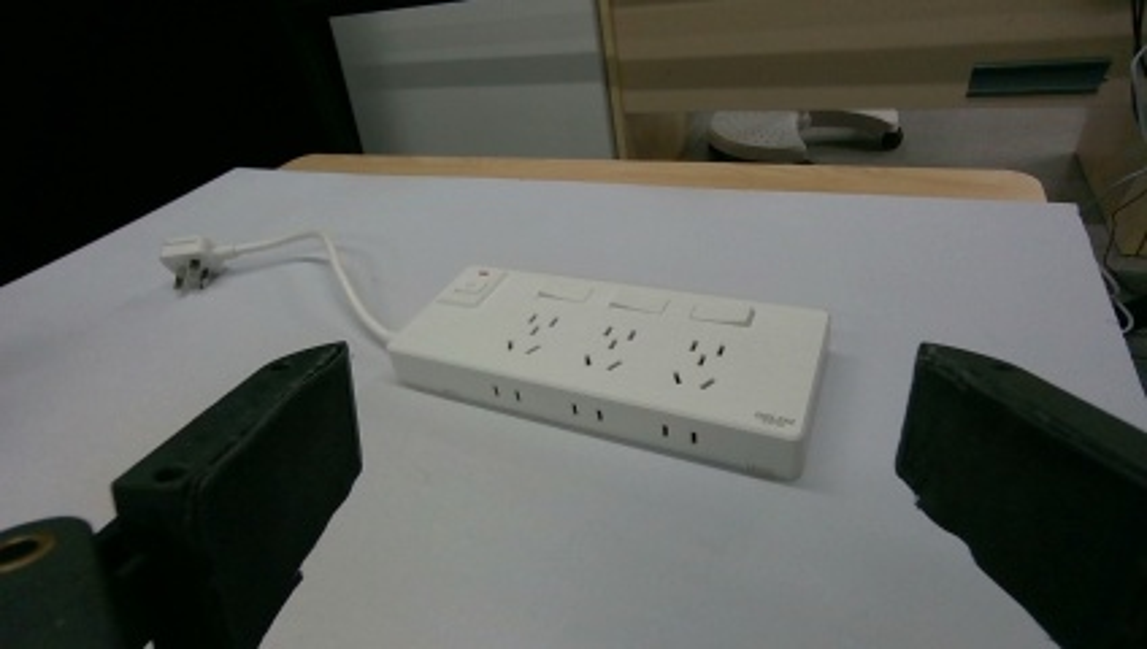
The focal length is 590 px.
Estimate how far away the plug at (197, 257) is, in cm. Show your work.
Actual size: about 4.2 cm
Edge pixels: (194, 235), (202, 289)
Apparent size = sqrt((202 - 194)^2 + (289 - 235)^2) = 55 px
Depth = focal length * actual size / apparent size = 590 * 4.2 / 55 = 45.1 cm
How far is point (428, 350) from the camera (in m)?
0.307
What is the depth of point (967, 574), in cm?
19.7
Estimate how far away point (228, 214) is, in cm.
59.0
